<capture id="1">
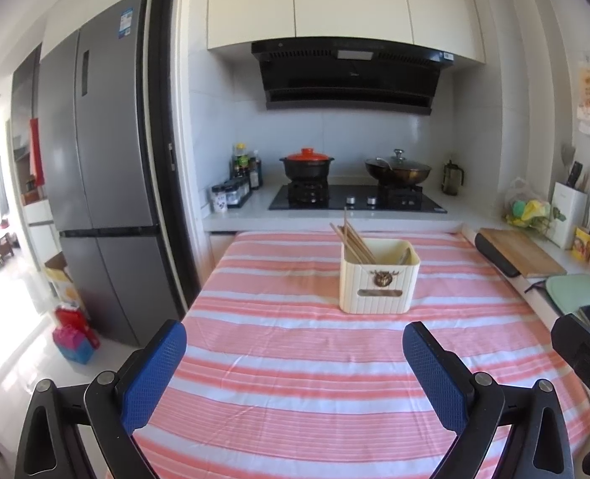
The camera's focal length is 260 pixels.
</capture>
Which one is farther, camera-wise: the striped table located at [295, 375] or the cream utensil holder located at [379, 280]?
The cream utensil holder
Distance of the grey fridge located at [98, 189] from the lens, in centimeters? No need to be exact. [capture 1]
89 centimetres
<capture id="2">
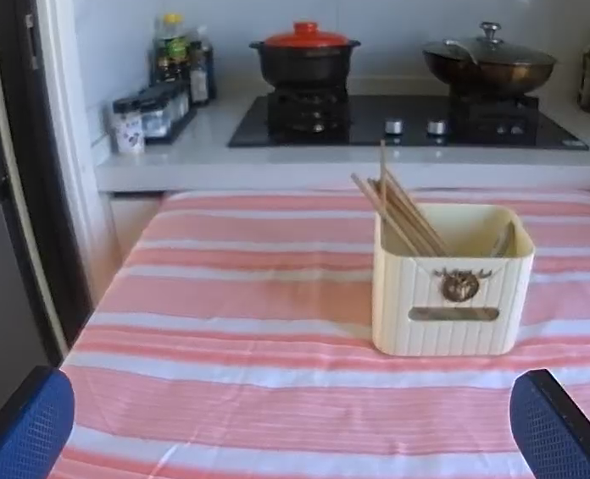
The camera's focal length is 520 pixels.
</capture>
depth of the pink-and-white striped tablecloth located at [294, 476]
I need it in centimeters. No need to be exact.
41 centimetres
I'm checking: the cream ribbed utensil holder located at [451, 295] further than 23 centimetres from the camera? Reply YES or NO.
YES
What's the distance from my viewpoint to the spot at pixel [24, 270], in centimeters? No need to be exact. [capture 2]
100 centimetres
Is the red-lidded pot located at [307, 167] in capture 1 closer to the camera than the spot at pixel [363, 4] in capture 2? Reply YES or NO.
YES
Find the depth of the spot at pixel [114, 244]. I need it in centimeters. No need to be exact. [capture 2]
103 centimetres
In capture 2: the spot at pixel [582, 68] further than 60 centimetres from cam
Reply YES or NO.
YES
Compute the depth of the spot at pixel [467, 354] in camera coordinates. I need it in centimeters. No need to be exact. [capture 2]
53 centimetres
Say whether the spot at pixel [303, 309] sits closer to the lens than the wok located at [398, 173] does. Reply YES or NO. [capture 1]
YES
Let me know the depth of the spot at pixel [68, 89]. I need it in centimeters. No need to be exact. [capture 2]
83 centimetres
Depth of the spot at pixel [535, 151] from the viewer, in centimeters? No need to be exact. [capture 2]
96 centimetres
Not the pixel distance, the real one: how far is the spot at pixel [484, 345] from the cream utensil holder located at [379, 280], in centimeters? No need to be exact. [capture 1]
28 centimetres
